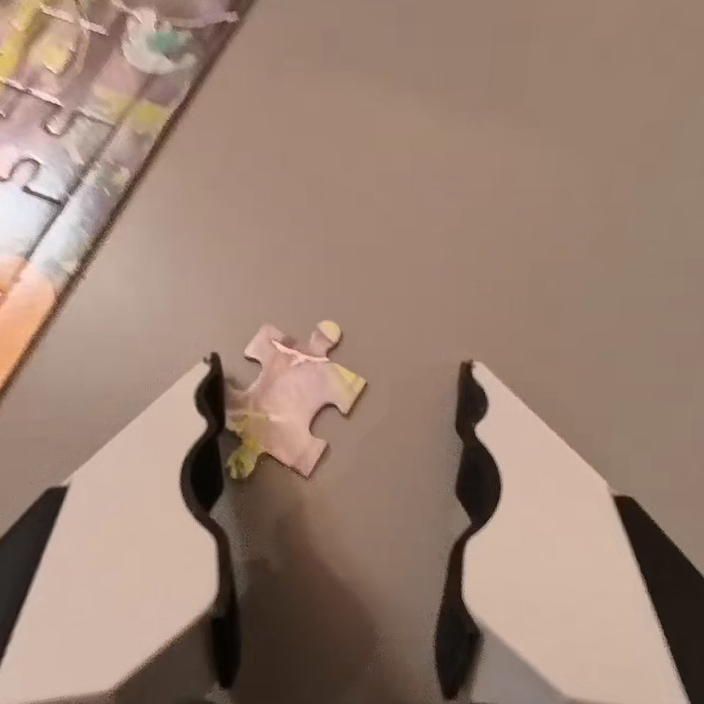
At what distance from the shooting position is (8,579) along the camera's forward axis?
7.1cm

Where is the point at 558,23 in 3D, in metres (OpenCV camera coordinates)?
(0.068, -0.106, 0.202)

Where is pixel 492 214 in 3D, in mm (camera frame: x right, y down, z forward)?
(42, -39, 174)

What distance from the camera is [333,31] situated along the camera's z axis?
7.91 inches

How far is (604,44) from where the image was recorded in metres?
0.198

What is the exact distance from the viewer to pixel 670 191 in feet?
0.581

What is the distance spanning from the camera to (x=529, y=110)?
0.189 m

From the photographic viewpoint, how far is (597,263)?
0.168m

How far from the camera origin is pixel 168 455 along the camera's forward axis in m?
0.096

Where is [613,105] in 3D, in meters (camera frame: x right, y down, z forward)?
(0.082, -0.076, 0.189)

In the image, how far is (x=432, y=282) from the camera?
16.6cm

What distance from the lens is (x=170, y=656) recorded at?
0.204ft
